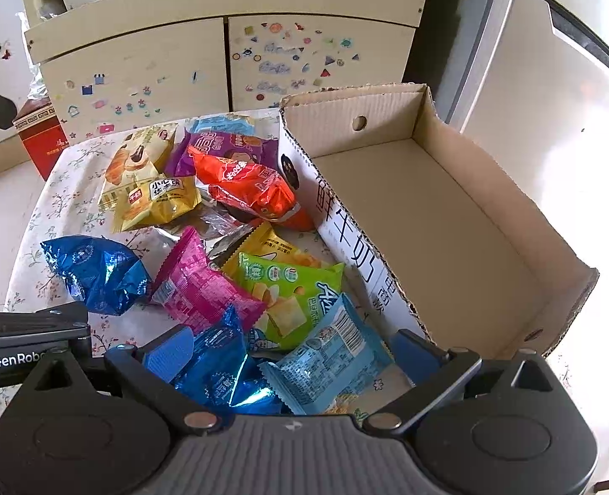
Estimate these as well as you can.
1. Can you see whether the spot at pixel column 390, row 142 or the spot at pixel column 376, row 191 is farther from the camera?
For the spot at pixel column 390, row 142 versus the spot at pixel column 376, row 191, the deeper object is the spot at pixel column 390, row 142.
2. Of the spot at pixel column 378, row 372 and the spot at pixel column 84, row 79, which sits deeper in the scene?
Of the spot at pixel column 378, row 372 and the spot at pixel column 84, row 79, the more remote from the camera is the spot at pixel column 84, row 79.
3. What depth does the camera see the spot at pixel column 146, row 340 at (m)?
The camera is separated from the spot at pixel column 146, row 340 by 0.218 m.
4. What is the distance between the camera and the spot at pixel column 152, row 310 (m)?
In camera coordinates, the spot at pixel column 152, row 310 has a depth of 0.233 m.
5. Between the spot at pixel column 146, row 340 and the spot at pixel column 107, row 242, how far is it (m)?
Measured in 3D, the distance from the spot at pixel column 107, row 242 to the spot at pixel column 146, row 340 is 0.084 m.
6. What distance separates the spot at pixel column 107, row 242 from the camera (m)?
Along the camera's viewing axis, the spot at pixel column 107, row 242 is 0.208 m out.
